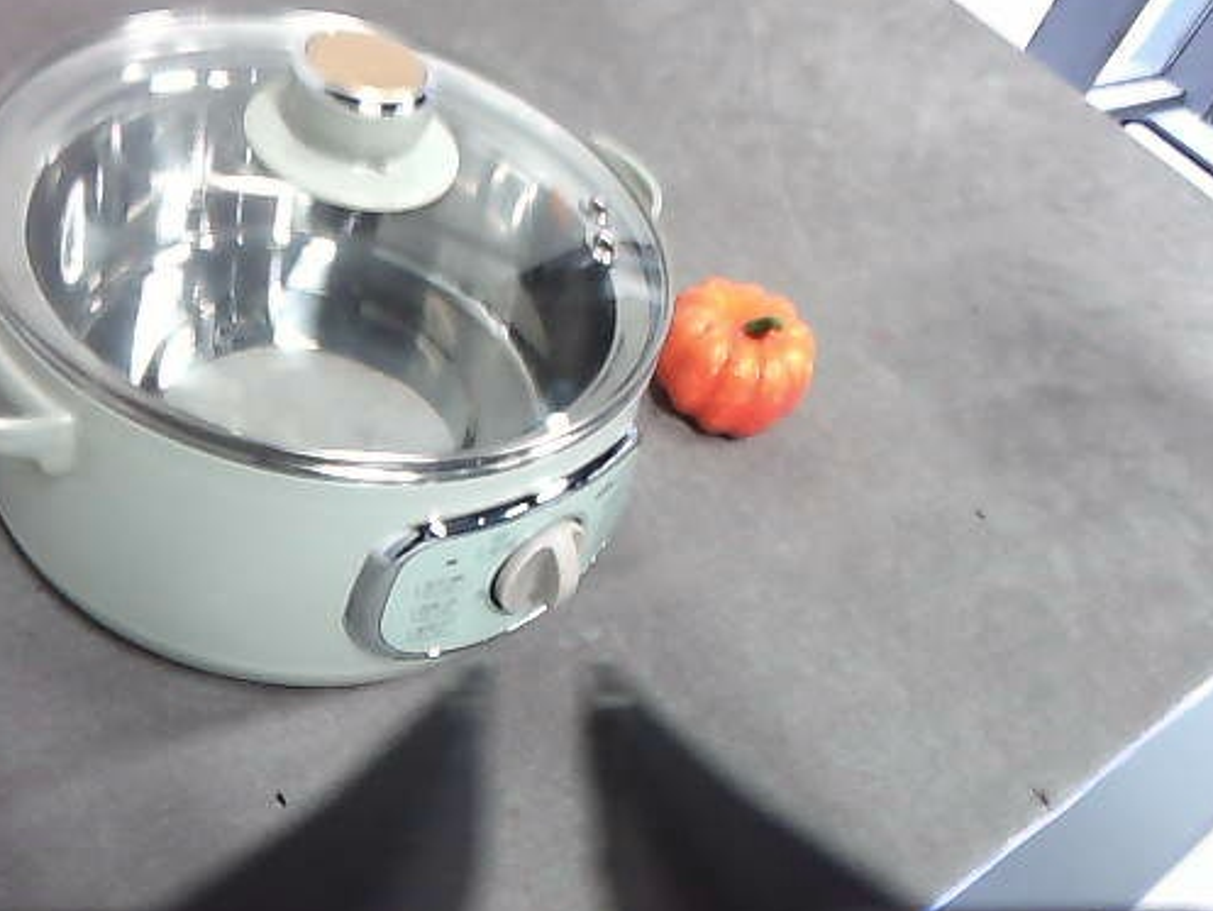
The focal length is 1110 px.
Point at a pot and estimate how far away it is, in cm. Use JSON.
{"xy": [311, 311], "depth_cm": 51.1}
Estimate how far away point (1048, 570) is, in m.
0.571
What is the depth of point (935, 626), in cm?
52.5
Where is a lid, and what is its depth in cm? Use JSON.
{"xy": [294, 238], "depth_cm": 48.2}
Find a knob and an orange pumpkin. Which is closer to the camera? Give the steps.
Knob: pixel (538, 575), depth: about 37.5 cm
Orange pumpkin: pixel (733, 367), depth: about 54.4 cm
Depths: 37.5 < 54.4
Closer to the camera: knob
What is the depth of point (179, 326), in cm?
47.8
